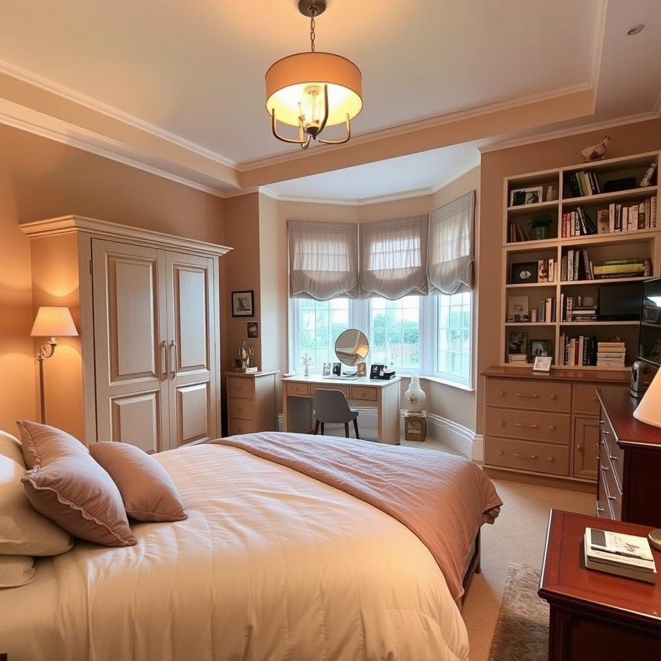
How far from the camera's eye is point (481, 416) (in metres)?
3.67

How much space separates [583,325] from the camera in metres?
3.18

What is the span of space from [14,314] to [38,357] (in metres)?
0.35

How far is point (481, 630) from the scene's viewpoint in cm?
177

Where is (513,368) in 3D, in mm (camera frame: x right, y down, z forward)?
(1522, 314, 3395)

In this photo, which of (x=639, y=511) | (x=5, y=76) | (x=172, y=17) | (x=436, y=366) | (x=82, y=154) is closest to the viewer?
(x=639, y=511)

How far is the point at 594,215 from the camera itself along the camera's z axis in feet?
10.5

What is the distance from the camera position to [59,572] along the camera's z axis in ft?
3.73

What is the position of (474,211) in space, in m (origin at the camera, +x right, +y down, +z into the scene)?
(1.34, -1.11, 3.81)

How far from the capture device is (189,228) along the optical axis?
421cm

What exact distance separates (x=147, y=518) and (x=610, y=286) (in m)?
3.38

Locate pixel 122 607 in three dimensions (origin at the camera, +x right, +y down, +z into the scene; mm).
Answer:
(-544, 725, 1069)

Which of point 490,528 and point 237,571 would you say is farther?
point 490,528

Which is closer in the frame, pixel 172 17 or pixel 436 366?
pixel 172 17

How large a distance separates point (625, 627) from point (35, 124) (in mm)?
4057

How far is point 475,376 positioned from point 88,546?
3386 millimetres

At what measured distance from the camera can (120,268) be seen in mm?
2938

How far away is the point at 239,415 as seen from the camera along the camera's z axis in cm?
434

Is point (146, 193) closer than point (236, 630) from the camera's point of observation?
No

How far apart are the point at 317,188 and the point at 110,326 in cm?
265

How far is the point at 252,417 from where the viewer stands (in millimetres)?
4262

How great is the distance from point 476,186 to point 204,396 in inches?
124

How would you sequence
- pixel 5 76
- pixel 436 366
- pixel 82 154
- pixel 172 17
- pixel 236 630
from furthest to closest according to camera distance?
pixel 436 366 > pixel 82 154 > pixel 5 76 > pixel 172 17 > pixel 236 630
